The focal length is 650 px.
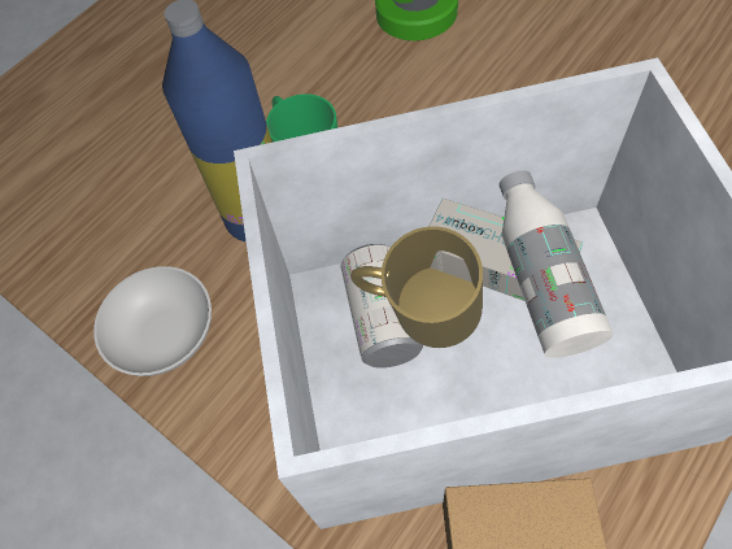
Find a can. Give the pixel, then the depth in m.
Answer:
(375, 314), 0.673 m

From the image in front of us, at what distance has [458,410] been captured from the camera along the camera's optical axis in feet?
2.246

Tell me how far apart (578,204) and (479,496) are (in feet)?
1.242

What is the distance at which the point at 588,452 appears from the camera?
0.576 meters

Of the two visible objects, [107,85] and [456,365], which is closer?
[456,365]

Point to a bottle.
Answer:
[212, 105]

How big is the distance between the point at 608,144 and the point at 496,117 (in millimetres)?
150

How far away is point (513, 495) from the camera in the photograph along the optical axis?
562 mm

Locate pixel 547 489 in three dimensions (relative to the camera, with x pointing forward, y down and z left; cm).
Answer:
(56.2, 18.1, -15.2)

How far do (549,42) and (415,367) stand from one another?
0.532 m

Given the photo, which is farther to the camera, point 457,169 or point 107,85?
point 107,85

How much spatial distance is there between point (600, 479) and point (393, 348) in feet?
0.764

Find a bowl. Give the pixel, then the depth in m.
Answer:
[152,321], 0.760 m

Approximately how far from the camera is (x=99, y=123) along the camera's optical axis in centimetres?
93.1

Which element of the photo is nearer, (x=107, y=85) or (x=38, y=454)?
(x=107, y=85)

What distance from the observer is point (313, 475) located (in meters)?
0.460

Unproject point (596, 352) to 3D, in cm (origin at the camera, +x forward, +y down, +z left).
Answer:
(70.5, 8.2, -24.3)

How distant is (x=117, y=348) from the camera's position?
73.4 centimetres

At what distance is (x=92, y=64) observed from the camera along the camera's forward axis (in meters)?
0.995

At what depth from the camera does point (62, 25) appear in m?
2.218
